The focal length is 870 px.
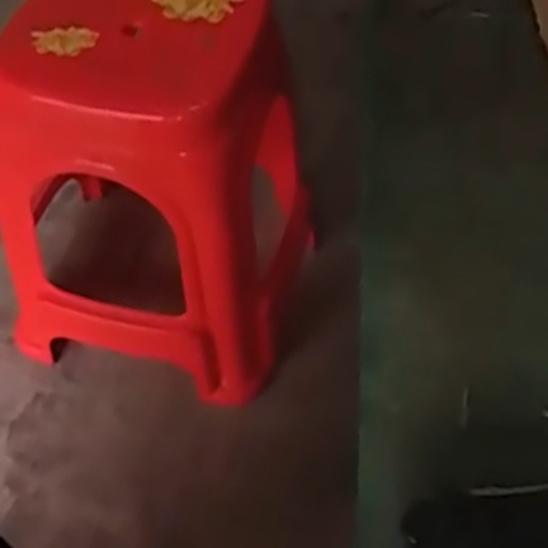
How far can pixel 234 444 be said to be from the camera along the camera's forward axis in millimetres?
1176

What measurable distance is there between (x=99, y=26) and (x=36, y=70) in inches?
3.81

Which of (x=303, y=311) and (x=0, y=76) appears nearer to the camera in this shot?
(x=0, y=76)

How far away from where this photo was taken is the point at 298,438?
1.15m

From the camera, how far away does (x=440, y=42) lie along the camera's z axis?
904mm

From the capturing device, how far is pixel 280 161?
1491mm

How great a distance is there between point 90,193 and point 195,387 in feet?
1.45

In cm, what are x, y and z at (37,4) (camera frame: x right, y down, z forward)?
(-27.0, -30.8, 100.3)

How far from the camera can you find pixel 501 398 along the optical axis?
54.8 cm

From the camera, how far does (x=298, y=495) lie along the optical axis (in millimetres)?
1129

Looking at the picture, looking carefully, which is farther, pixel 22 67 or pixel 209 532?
pixel 209 532

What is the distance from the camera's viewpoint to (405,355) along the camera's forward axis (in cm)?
57.2

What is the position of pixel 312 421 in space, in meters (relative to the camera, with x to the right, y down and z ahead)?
(0.051, 0.195, 1.151)

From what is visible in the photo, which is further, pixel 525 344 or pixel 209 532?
pixel 209 532

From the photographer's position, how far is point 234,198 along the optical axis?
107.0 centimetres

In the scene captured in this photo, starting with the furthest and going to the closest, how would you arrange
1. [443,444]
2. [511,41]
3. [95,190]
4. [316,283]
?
[95,190] → [316,283] → [511,41] → [443,444]

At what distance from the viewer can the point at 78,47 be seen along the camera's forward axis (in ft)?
3.27

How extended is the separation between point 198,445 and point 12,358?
12.55 inches

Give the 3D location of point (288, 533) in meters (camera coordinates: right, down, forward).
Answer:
(0.019, 0.334, 1.122)

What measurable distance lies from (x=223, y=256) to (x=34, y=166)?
25.1cm

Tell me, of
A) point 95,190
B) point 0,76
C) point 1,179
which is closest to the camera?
point 0,76

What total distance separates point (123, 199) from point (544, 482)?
905 mm

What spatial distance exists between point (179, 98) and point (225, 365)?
14.20 inches
